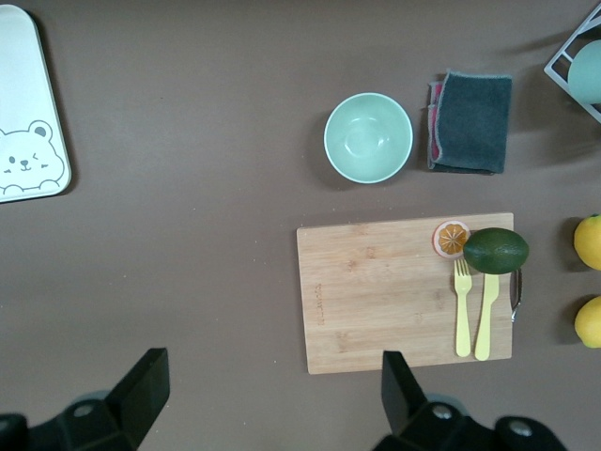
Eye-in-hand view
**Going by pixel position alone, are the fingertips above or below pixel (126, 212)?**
The fingertips appear below pixel (126, 212) in the photo.

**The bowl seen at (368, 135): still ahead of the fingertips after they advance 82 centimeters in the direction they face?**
no

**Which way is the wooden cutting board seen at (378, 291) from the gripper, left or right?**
Right.

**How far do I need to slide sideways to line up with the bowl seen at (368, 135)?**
10.9 centimeters to the right.

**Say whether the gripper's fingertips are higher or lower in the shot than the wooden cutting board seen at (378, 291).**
In the shot, the gripper's fingertips appear lower than the wooden cutting board seen at (378, 291).

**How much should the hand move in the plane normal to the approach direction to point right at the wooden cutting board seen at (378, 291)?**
You'd move 13.2 centimeters to the right and 8.6 centimeters down.

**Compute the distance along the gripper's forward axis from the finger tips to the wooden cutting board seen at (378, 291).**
Close to 38.9 centimeters.

